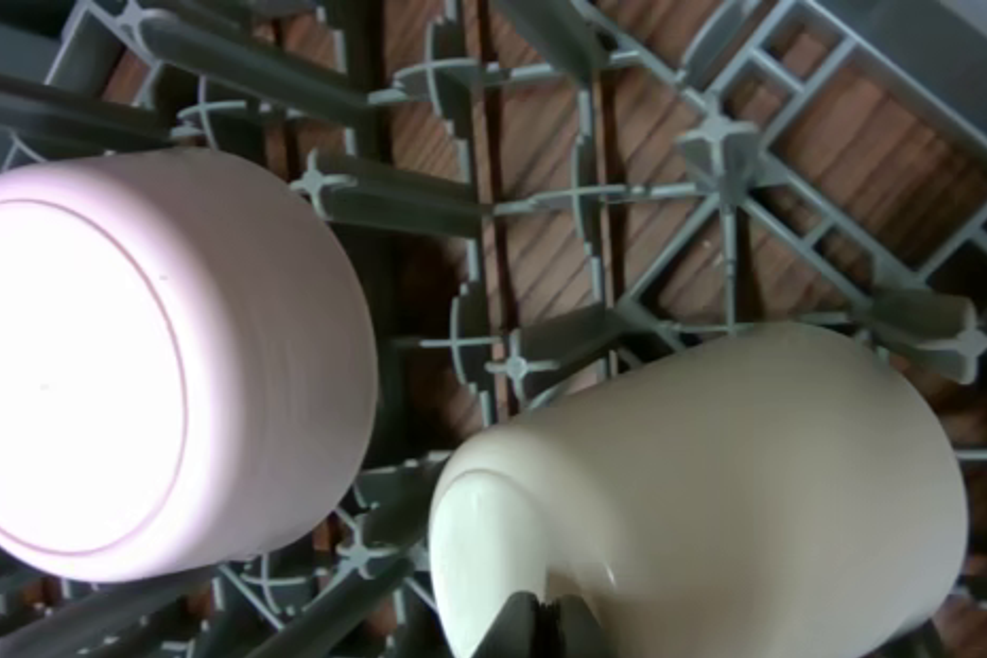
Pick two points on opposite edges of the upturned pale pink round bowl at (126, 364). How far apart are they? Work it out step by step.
Actual span ≈ 9.8 cm
Edge pixels: (107, 155), (171, 572)
Apparent span = sqrt((171 - 107)^2 + (572 - 155)^2) = 422 px
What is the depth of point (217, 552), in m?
0.17
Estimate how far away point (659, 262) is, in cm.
19.0
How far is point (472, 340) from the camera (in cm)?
18.9
